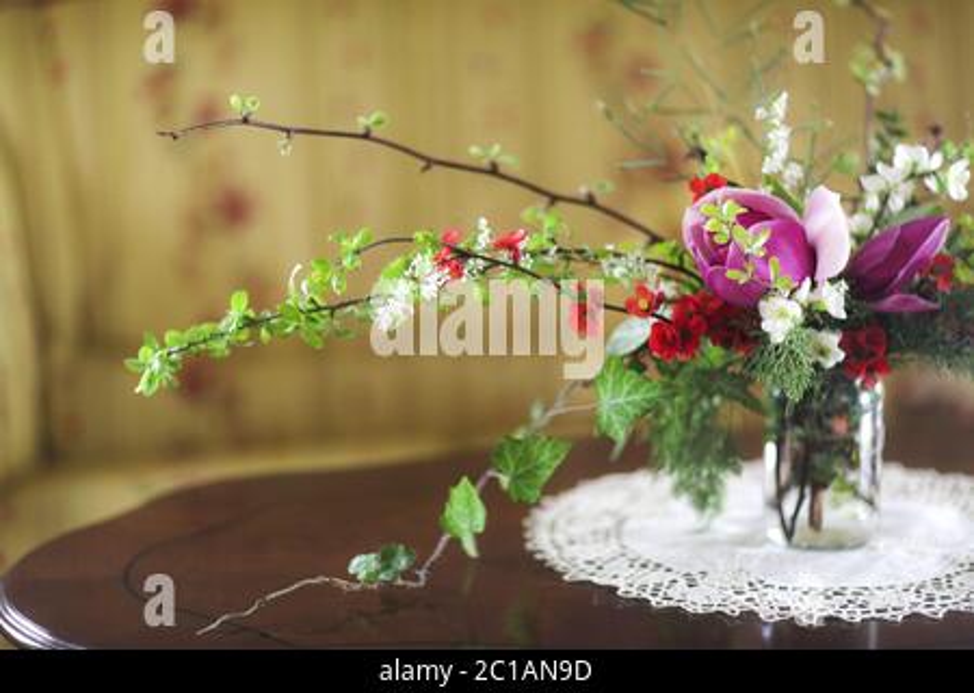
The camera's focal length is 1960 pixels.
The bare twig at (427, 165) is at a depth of 1.33 meters.
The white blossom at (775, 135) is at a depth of 1.27 meters.
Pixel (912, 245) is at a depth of 1.26 meters.
